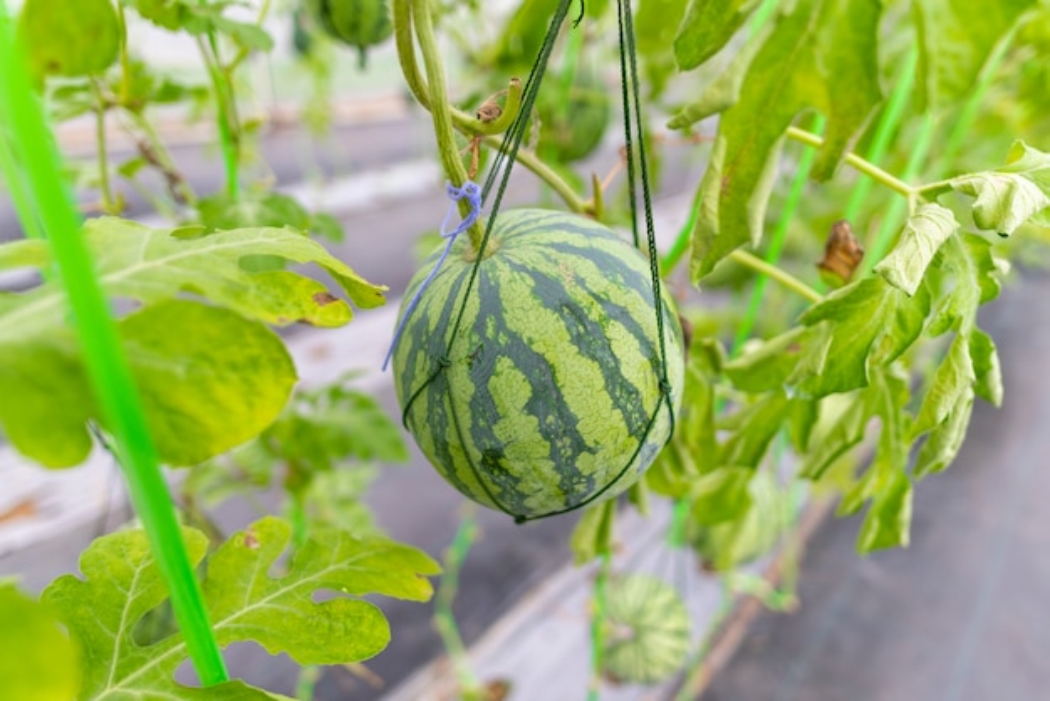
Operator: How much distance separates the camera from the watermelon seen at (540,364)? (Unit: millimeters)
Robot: 581 millimeters
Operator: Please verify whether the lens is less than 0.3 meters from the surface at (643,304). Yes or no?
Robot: No
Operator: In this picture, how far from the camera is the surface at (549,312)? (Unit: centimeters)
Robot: 58.5 centimeters
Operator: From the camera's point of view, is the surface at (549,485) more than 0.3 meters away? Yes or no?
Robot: Yes
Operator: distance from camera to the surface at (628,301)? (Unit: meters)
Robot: 0.600 meters
